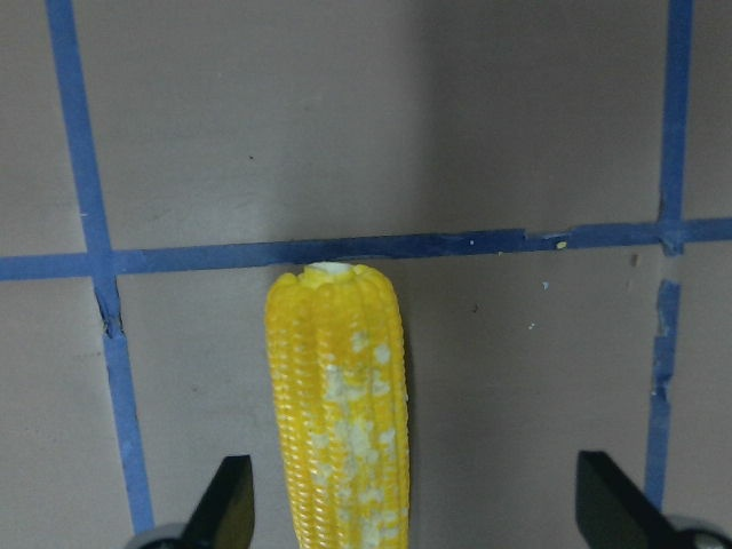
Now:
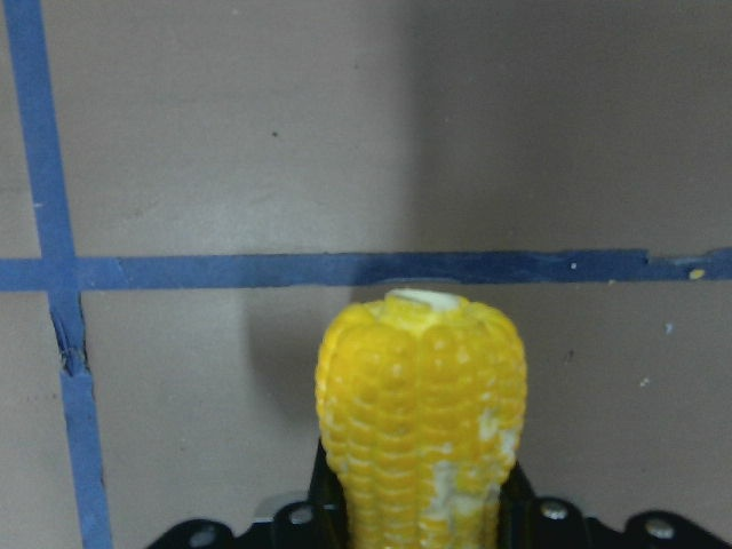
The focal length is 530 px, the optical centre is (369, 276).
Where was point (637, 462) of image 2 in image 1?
[531, 387]
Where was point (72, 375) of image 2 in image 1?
[111, 338]
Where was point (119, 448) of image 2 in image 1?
[148, 391]
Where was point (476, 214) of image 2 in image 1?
[398, 208]
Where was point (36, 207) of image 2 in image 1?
[82, 216]
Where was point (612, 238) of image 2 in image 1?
[498, 221]
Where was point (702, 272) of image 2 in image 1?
[566, 243]
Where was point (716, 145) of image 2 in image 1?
[568, 152]
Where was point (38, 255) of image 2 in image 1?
[84, 250]
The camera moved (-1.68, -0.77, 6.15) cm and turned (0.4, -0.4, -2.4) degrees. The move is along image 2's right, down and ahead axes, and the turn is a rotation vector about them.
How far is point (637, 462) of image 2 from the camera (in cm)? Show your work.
Same point in image 1: (531, 387)
Lens distortion: small
Without the rotation = (531, 387) rotated by (-0.4, 0.4, 2.4) degrees = (530, 398)
Shift in x = 530 − 637 = -107 px
Pixels from centre = 530 − 369 = 161 px
Depth = (focal length × move right − pixels from centre × move ahead) ÷ shift = (530 × (-1.68) − 161 × 6.15) ÷ (-107) = (-890.4 − 990.15) ÷ (-107) = -1880.55 ÷ (-107) = 17.6 cm
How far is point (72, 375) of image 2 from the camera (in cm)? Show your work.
Same point in image 1: (111, 338)
Lens distortion: small
Without the rotation = (111, 338) rotated by (-0.4, 0.4, 2.4) degrees = (113, 331)
Shift in y = 331 − 375 = -44 px
Pixels from centre = 331 − 276 = 55 px
Depth = (focal length × move down − pixels from centre × move ahead) ÷ shift = (530 × (-0.77) − 55 × 6.15) ÷ (-44) = (-408.1 − 338.25) ÷ (-44) = -746.35 ÷ (-44) = 17.0 cm
